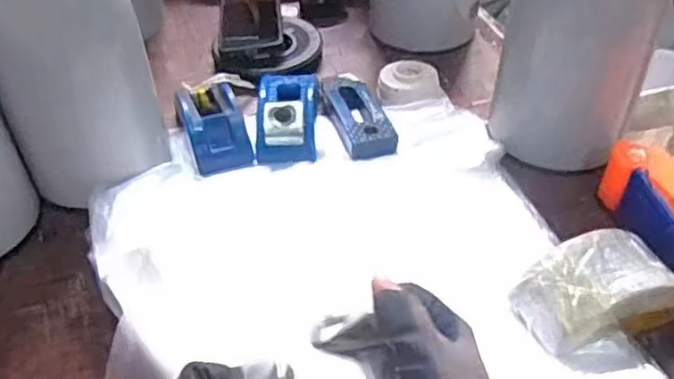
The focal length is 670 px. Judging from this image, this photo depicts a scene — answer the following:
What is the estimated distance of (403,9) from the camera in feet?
2.707

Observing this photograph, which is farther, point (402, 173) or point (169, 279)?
point (402, 173)

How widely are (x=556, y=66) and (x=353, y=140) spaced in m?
0.205

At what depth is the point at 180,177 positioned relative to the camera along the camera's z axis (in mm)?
658

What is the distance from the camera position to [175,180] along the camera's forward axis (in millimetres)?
650

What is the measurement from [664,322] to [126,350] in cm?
41.9

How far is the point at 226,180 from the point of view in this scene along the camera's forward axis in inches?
25.64

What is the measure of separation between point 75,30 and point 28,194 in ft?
0.574

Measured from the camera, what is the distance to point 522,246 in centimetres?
57.1

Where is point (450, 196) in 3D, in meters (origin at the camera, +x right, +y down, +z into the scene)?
(0.103, 0.007, 0.609)

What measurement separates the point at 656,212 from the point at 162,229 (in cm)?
41.7

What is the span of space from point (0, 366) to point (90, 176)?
0.611 ft

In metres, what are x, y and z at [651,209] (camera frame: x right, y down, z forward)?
(0.263, 0.017, 0.562)

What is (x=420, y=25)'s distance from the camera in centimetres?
83.4

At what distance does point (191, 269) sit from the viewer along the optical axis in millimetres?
542

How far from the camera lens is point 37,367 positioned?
516 millimetres

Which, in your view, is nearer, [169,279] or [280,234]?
[169,279]

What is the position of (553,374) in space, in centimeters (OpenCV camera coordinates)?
(16.1, 13.7, 49.4)

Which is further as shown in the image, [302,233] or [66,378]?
[302,233]

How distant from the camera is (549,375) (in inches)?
19.46

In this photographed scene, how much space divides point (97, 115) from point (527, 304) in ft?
1.328
